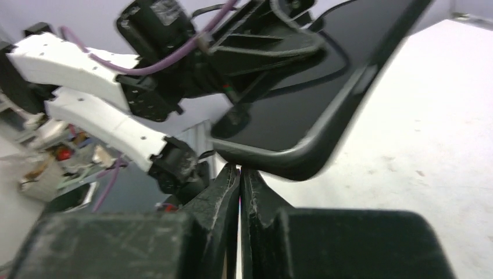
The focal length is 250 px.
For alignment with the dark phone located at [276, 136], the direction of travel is right.
